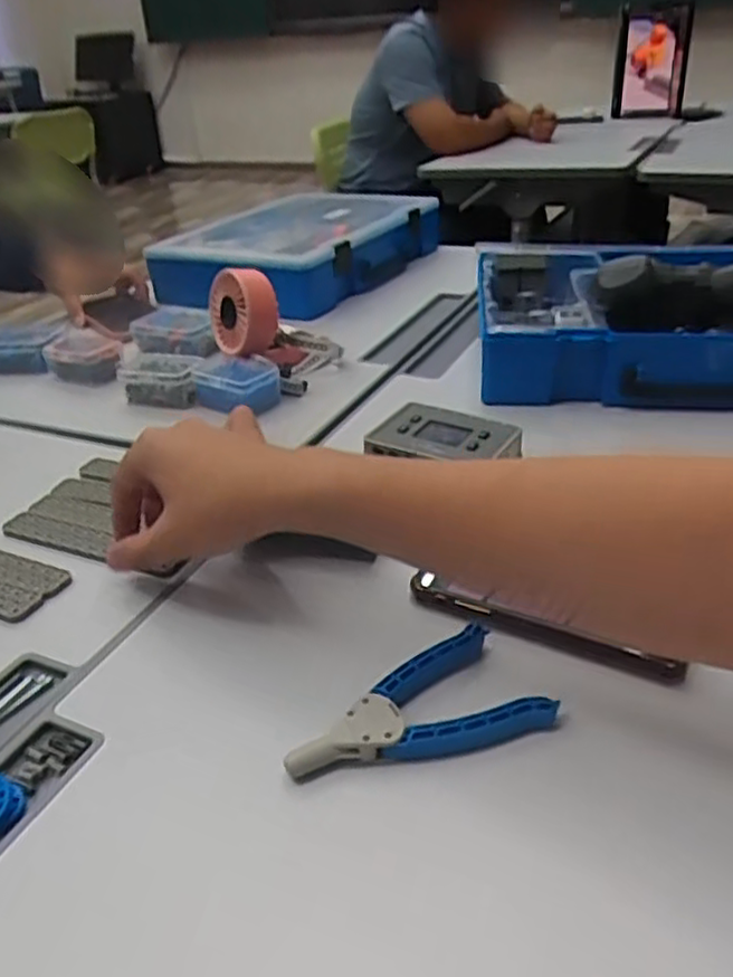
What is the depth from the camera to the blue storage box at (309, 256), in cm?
107.0
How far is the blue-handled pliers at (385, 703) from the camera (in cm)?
38.0
